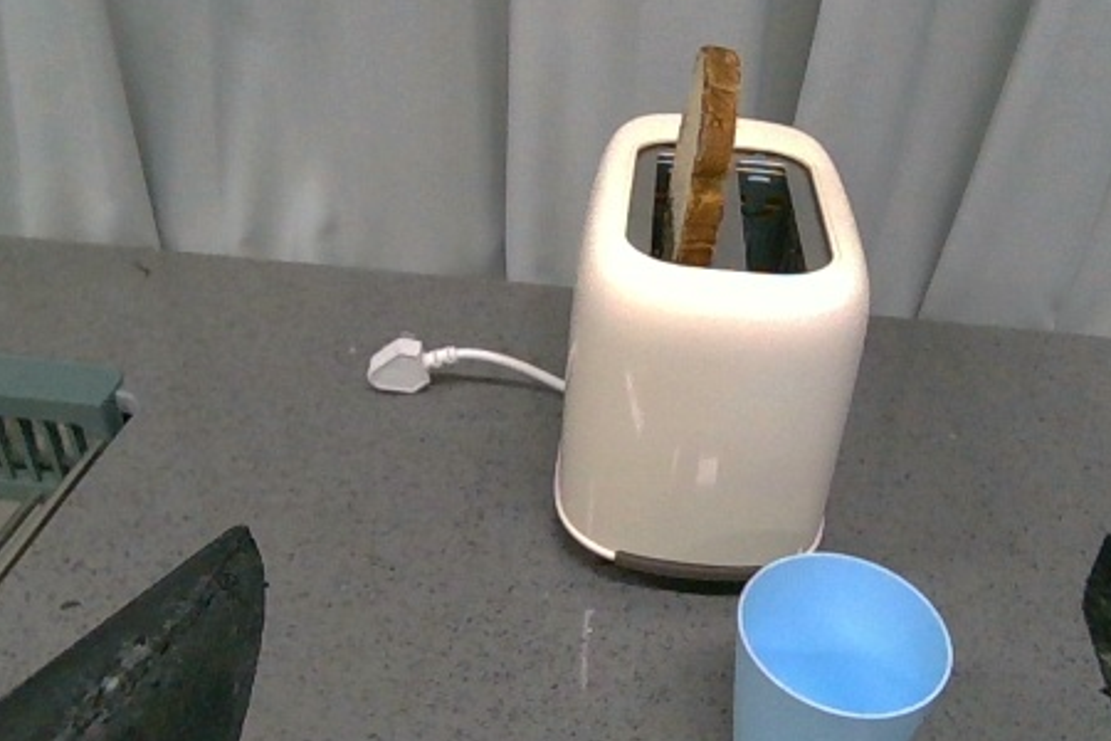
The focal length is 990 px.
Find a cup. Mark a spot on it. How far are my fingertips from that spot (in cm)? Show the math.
Where the fingertips would meet: pixel (662, 593), depth ~ 10.2 cm
Cup: pixel (843, 648), depth ~ 41.0 cm
Forward = object depth - fingertip depth = 41.0 - 10.2 = 30.8 cm
Right of the fingertips ~ 10.2 cm
Down from the fingertips ~ 8.8 cm
Distance = sqrt(forward**2 + right**2 + down**2) = sqrt(30.8**2 + 10.2**2 + 8.8**2) = 33.6 cm
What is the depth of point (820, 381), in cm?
42.3
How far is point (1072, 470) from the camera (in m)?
0.589
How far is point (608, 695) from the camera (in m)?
0.436
